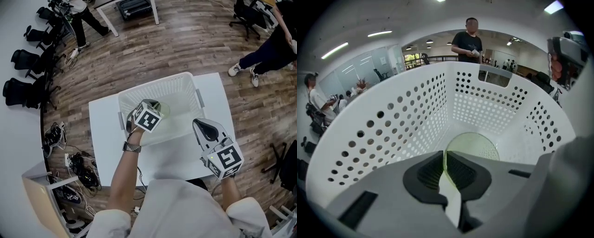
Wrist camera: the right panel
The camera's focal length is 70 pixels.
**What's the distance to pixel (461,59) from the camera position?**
907 mm.

